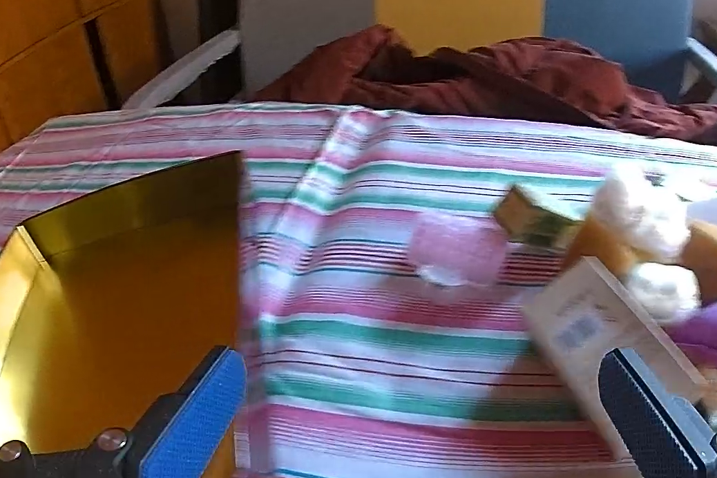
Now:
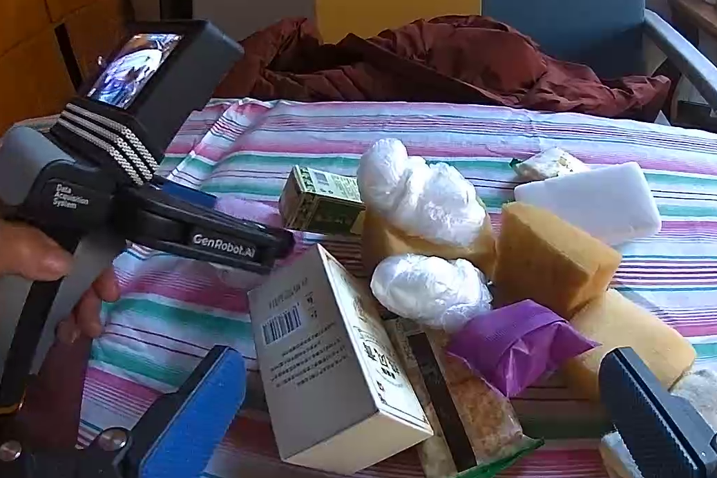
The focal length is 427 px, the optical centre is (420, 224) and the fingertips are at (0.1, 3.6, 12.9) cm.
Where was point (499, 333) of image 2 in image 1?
out of view
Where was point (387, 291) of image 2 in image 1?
[648, 296]
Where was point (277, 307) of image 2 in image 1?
[564, 316]
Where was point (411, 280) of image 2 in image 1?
[670, 286]
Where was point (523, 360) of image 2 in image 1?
out of view
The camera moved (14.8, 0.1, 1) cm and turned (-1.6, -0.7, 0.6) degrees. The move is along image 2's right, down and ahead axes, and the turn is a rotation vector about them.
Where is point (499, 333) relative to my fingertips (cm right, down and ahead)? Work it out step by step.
In image 1: out of view, so can't triangulate
Depth by eye ≈ 18.6 cm
Right of the camera ≈ 3.6 cm
Down from the camera ≈ 4.9 cm
From the fingertips = (right, down, depth) - fingertips = (3.6, 4.9, 18.6) - (0.1, 3.6, 12.9) = (3.5, 1.3, 5.7) cm
Between the fingers? no
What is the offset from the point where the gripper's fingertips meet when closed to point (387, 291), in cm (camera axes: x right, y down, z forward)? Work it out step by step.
In image 1: (648, 296)
Lens distortion: too large to triangulate
Depth by eye ≈ 20.2 cm
Right of the camera = (x - centre x) · depth / focal length = (387 - 420) · 20.2 / 427 = -1.6 cm
Down from the camera = (y - centre y) · depth / focal length = (291 - 224) · 20.2 / 427 = 3.2 cm
From the fingertips = (right, down, depth) - fingertips = (-1.6, 3.2, 20.2) - (0.1, 3.6, 12.9) = (-1.7, -0.4, 7.3) cm
Between the fingers? no
